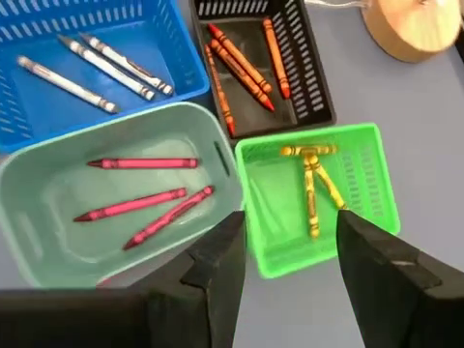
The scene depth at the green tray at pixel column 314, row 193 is 12.7 inches.
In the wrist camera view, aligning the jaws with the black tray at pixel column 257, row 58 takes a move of 0.7 inches to the left and 2.1 inches up.
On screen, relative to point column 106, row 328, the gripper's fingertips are higher.
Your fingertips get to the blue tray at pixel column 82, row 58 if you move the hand 6.7 inches to the left, 2.1 inches up and 7.7 inches forward.
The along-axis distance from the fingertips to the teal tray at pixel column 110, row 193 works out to 5.9 inches.
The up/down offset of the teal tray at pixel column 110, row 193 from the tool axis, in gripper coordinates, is 2.2 inches down.
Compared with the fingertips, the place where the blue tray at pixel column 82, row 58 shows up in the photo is higher.
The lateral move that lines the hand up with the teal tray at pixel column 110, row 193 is 5.6 inches to the left.
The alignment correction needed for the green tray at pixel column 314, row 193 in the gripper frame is 1.6 inches to the right and 3.1 inches down.
